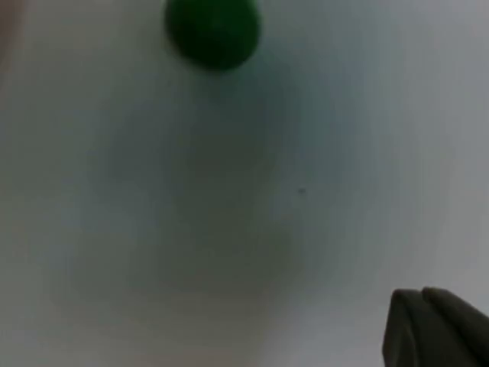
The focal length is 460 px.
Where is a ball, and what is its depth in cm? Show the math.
Pixel: (212, 31)
Edge pixels: (167, 35), (260, 35)
Size in the image = 260 − 167 = 93 px
Physical size ≈ 4.4 cm
Depth = focal length × physical size / size in the image = 460 × 4.4 / 93 = 21.8 cm
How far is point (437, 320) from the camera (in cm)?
10.1
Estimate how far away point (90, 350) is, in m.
0.229
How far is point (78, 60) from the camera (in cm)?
23.7
